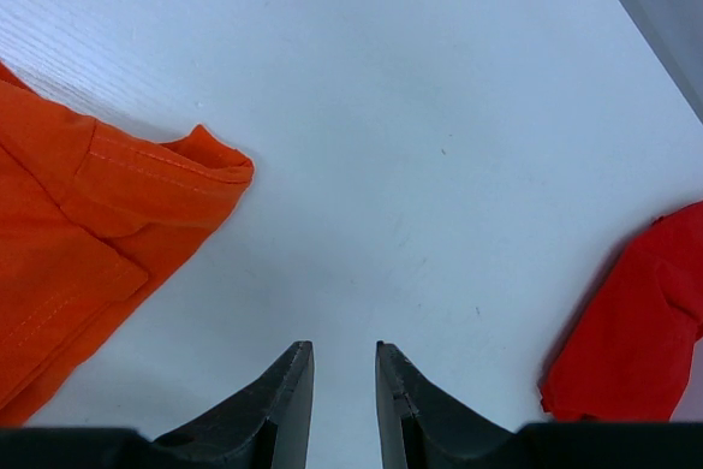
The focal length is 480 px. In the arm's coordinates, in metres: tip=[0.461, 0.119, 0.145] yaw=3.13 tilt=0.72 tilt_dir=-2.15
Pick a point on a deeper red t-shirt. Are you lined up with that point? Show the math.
Deeper red t-shirt: at (659, 313)
Going straight down, the gripper lands at: (242, 266)
Gap right in the image: about 0.312 m
Gap up in the image: about -0.058 m
Image right, in the arm's axes = (cos(yaw), sin(yaw)) = (cos(3.13), sin(3.13)) = (-1.000, 0.012)
Image up, in the arm's axes = (-sin(yaw), cos(yaw)) = (-0.012, -1.000)
Move = gap right * image right + gap up * image up = 0.312 * (-1.000, 0.012) + (-0.058) * (-0.012, -1.000) = (-0.311, 0.062) m
Target = tip + move = (0.461, 0.119) + (-0.311, 0.062) = (0.150, 0.181) m
Distance to move = sqrt((-0.311)^2 + 0.062^2) = 0.317 m
Lined up (within 0.02 m)? 0.317 >= 0.02, so no
